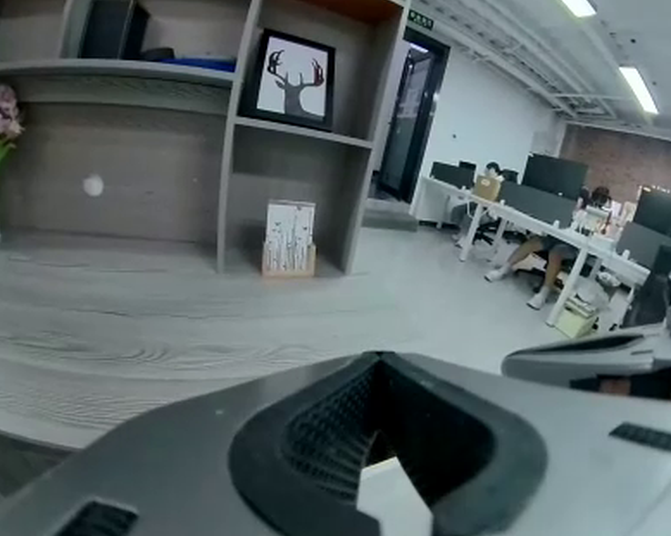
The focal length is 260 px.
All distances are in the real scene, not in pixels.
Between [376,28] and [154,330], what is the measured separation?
68.0 centimetres

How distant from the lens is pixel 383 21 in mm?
382

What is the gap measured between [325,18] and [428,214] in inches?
134.12

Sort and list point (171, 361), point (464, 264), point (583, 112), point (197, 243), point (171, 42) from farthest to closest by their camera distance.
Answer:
point (583, 112), point (464, 264), point (197, 243), point (171, 42), point (171, 361)

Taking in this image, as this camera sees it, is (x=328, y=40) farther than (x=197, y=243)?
No

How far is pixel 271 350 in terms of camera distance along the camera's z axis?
34.3 cm

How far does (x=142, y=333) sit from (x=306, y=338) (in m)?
0.222

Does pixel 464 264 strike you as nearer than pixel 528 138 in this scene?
Yes

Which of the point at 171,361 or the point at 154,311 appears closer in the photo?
the point at 171,361

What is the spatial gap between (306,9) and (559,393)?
2.134ft

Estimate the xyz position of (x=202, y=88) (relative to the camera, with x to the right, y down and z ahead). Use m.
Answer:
(-0.261, -0.323, 0.399)

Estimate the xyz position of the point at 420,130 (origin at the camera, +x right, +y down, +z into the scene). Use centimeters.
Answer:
(112.7, -186.8, 308.6)

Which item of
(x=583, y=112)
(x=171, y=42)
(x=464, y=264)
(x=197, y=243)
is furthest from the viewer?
(x=583, y=112)

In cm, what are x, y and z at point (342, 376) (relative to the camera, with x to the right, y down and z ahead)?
(0.2, 3.9, 9.3)

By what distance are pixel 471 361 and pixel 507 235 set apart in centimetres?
306.5

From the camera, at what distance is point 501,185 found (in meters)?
2.135

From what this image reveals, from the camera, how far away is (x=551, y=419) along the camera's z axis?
0.051m

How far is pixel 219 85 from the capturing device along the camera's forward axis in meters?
0.384

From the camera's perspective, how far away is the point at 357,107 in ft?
1.616

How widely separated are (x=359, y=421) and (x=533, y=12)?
348.5cm

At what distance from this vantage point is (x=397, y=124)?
344.0cm

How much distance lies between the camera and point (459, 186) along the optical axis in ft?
8.964

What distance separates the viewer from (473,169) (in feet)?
8.451
